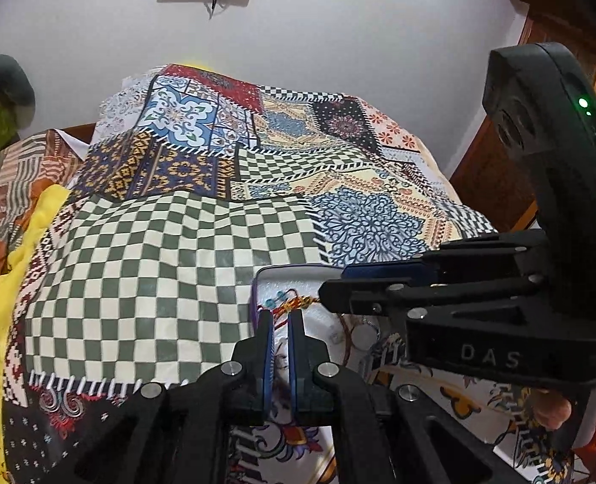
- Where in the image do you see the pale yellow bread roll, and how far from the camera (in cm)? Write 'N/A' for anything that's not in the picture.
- N/A
- Estimate how far from the lens the surface at (499, 206) is.
- 148.6 centimetres
- Point to a wooden door. Write 'N/A' for anything that's not in the picture.
- (496, 182)
- Which is more close to camera, the surface at (136, 274) or the surface at (436, 427)?
- the surface at (436, 427)
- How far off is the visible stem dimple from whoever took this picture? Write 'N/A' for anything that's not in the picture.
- N/A
